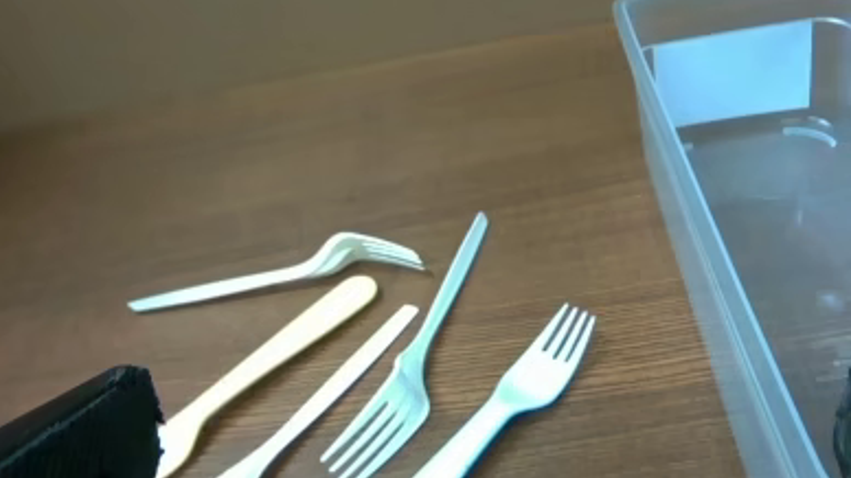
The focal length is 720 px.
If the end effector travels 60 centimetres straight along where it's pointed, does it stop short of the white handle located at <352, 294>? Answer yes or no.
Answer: No
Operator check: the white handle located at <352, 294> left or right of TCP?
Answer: Left
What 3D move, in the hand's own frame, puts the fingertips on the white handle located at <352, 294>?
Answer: Left: 7.7 centimetres, then down: 15.6 centimetres, then forward: 22.7 centimetres
